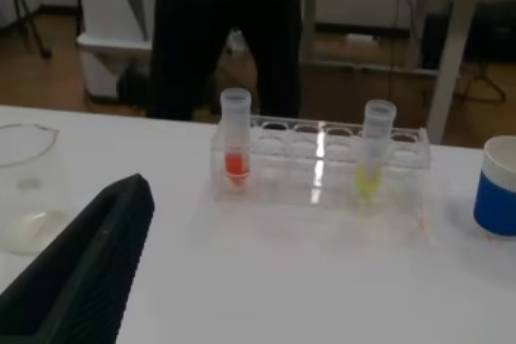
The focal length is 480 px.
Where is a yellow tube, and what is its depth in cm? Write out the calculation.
Pixel: (371, 158)
Edge pixels: (367, 203), (382, 100)
Size in pixels = √((382 - 367)² + (203 - 100)²) = 104 px
Real size ≈ 12.0 cm
Distance = focal length × real size / size in pixels = 480 × 12.0 / 104 = 55.4 cm
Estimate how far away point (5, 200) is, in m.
0.440
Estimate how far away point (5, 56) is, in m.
2.733
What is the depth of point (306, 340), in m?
0.405
